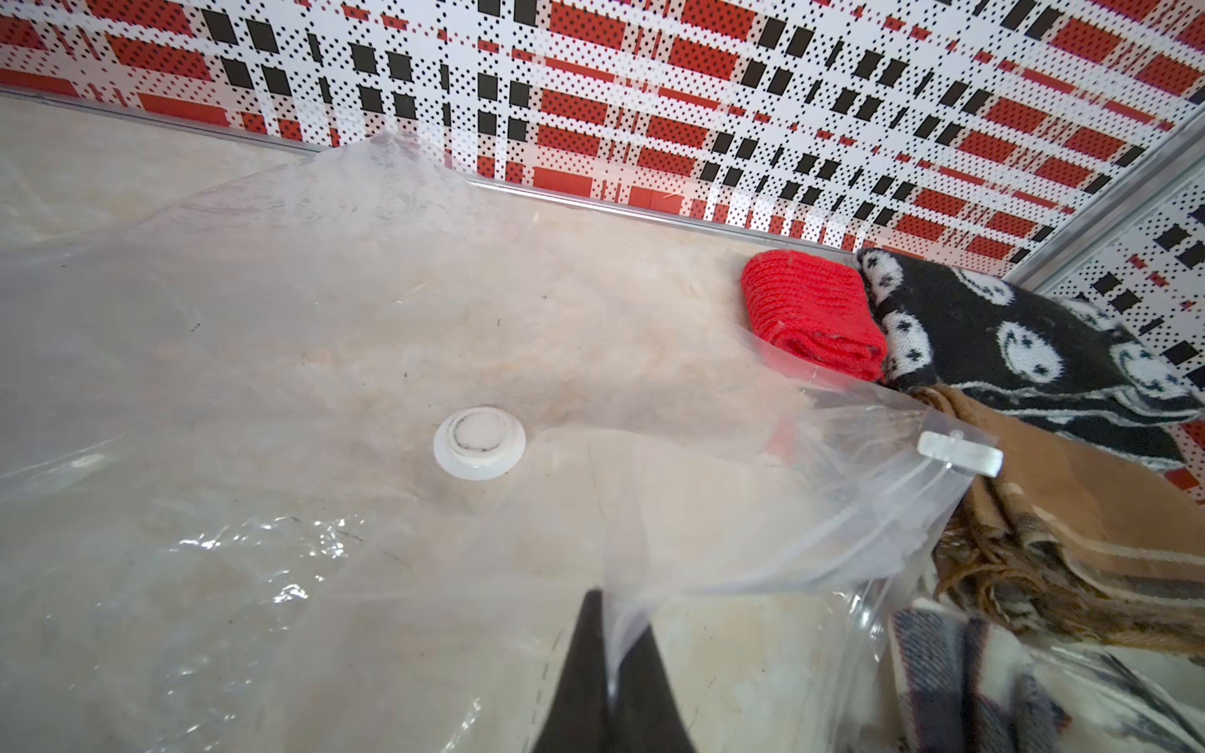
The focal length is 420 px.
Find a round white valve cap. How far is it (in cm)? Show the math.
Pixel: (479, 437)
Endpoints: (433, 443), (525, 443)
Size in pixels = 525 − 433 = 92 px
Physical size ≈ 5.6 cm
Distance = focal length × physical size / size in pixels = 420 × 5.6 / 92 = 25.6 cm
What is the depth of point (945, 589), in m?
0.291
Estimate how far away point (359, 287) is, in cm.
31.8
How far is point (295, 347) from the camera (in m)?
0.277
